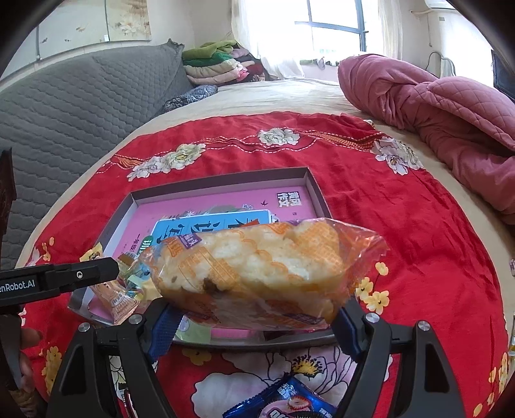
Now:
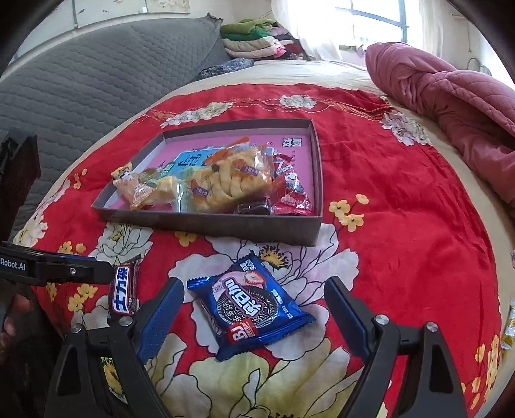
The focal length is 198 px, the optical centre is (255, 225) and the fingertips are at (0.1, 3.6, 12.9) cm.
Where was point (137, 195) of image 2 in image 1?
[119, 311]
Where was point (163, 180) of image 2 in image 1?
[148, 285]
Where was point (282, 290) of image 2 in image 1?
[327, 404]
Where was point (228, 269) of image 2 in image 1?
[263, 392]
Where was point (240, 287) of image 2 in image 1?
[286, 415]
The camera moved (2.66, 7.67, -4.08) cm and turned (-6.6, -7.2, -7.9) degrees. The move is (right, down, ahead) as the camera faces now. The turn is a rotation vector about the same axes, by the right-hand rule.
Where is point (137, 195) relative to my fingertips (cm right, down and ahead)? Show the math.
In image 1: (119, 311)
Lens distortion: too large to triangulate
Estimated depth ≈ 18.9 cm
Right of the camera ≈ -13.0 cm
Down from the camera ≈ -3.2 cm
Offset = (right, down, depth) - fingertips = (-13.0, -3.2, 18.9) - (0.1, 3.6, 12.9) = (-13.1, -6.8, 6.0) cm
Between the fingers? no
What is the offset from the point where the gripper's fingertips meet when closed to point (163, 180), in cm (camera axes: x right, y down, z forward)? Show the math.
In image 1: (148, 285)
Lens distortion: too large to triangulate
Estimated depth ≈ 21.4 cm
Right of the camera ≈ -11.0 cm
Down from the camera ≈ -5.3 cm
Offset = (right, down, depth) - fingertips = (-11.0, -5.3, 21.4) - (0.1, 3.6, 12.9) = (-11.1, -8.9, 8.5) cm
Between the fingers? no
